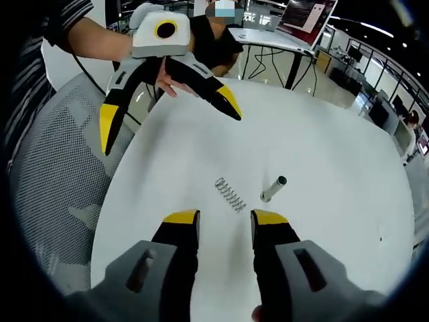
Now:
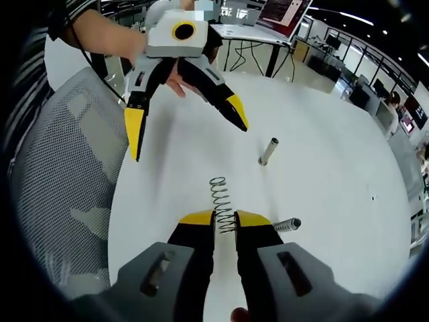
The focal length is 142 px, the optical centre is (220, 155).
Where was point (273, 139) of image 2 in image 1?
[280, 178]
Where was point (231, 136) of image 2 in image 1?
[234, 161]
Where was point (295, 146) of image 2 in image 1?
[308, 177]
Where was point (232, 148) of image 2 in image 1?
[232, 177]
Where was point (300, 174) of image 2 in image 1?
[308, 214]
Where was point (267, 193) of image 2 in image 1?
hidden
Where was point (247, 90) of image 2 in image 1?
[262, 104]
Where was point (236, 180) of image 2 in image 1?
[229, 218]
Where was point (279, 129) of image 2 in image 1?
[293, 154]
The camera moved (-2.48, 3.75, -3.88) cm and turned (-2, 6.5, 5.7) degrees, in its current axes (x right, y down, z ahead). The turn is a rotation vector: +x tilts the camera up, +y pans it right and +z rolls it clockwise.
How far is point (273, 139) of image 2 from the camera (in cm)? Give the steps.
Match in image 1: (280, 178)
Lens distortion: too large to triangulate
Estimated depth ≈ 19.7 cm
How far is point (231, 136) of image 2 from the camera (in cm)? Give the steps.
Match in image 1: (234, 161)
Lens distortion: small
With the camera's turn undone = (234, 161) rotated by (2, -6.5, -5.7) degrees = (218, 155)
Disparity in y = 155 − 136 = 19 px
Pixels from centre = 155 − 155 = 0 px
Depth = (focal length × move down − pixels from centre × move ahead) ÷ disparity = (142 × 3.75 − 0 × (-3.88)) ÷ 19 = (532.5 − 0) ÷ 19 = 532.5 ÷ 19 = 28.0 cm
